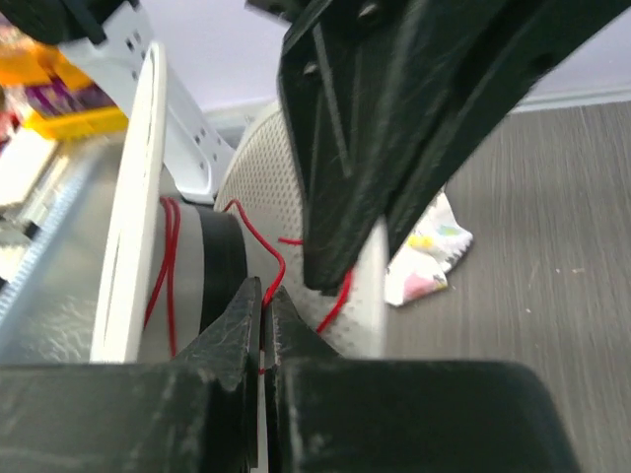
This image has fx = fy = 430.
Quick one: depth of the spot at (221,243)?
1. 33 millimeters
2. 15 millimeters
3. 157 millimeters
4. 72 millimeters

3

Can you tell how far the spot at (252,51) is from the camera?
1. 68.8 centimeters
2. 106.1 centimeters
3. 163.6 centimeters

1

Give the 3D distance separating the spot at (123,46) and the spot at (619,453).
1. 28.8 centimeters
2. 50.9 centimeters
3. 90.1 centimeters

2

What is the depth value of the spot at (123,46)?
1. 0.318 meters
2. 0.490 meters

1

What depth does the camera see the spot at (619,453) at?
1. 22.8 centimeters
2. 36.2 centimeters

2

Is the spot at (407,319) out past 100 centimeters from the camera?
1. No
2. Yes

1

